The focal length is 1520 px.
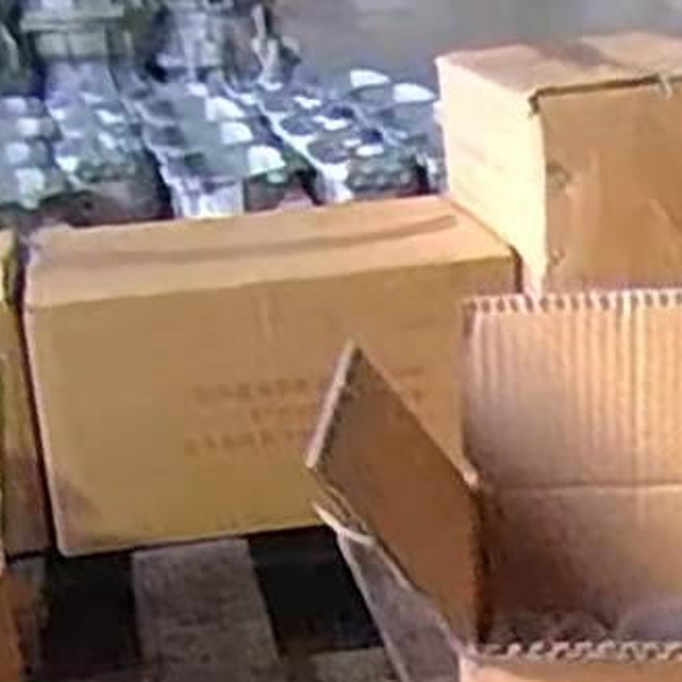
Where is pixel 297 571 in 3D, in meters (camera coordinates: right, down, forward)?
(-0.035, 0.183, 1.203)

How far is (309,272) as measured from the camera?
3.788 feet

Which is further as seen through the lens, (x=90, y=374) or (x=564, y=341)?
(x=90, y=374)

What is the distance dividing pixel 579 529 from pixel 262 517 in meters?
0.443

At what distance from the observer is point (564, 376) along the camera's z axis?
0.786m

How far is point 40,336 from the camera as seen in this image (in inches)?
44.27

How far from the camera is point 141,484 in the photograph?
3.861ft

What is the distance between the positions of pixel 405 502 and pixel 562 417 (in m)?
0.094

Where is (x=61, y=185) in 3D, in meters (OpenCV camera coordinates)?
(-0.371, -0.204, 2.071)

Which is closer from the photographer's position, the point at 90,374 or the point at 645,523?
the point at 645,523

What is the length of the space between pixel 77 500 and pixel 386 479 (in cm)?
45.5

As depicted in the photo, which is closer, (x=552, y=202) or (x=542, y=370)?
(x=542, y=370)

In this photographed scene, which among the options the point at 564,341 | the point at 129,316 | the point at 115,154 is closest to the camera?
the point at 564,341

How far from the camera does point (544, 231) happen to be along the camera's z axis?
1164mm

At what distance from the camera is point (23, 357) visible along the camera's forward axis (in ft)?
3.747

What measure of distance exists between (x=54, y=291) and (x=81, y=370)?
0.202 ft

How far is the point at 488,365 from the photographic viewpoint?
0.783 meters

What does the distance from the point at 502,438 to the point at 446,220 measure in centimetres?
52.5

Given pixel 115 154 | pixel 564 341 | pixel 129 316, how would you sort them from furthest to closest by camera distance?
pixel 115 154 > pixel 129 316 > pixel 564 341

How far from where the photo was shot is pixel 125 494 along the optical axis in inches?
46.27

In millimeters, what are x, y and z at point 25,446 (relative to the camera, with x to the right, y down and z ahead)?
(-240, 81, 1168)

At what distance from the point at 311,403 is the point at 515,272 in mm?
188

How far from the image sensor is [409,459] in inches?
30.62
